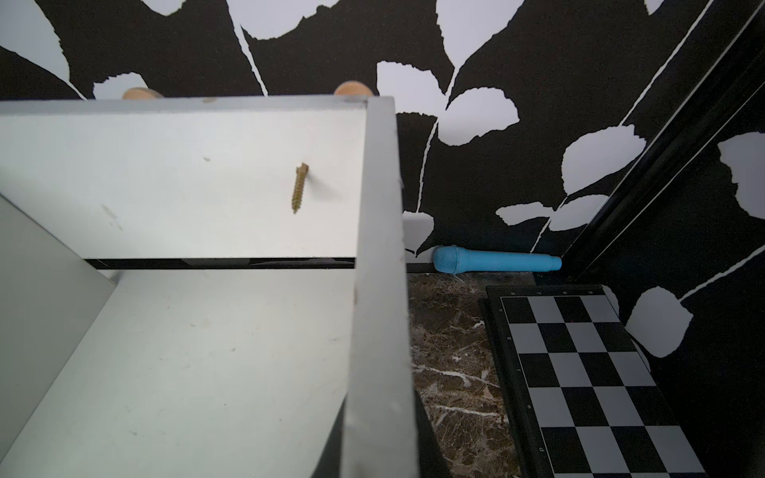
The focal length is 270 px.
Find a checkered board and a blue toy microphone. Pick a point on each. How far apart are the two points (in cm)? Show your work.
Checkered board: pixel (593, 422), depth ≈ 31.1 cm
Blue toy microphone: pixel (455, 259), depth ≈ 46.0 cm
Gap across the image ≈ 20.7 cm
Depth gap = 46.0 − 31.1 = 14.9 cm
Distance = √(gap across the image² + depth gap²) = √(20.7² + 14.9²) = 25.5 cm
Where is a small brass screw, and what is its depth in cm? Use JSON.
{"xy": [301, 170], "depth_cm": 11.9}
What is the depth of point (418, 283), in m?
0.474
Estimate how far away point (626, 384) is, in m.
0.334
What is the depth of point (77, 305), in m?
0.169
